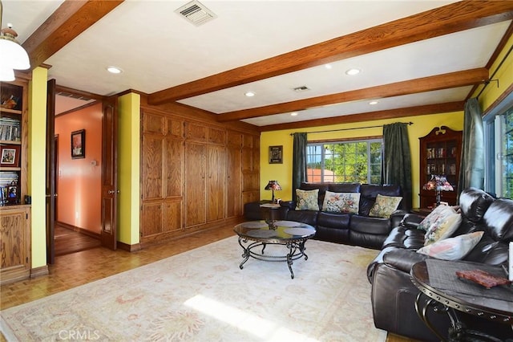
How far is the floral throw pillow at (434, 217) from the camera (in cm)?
300.4
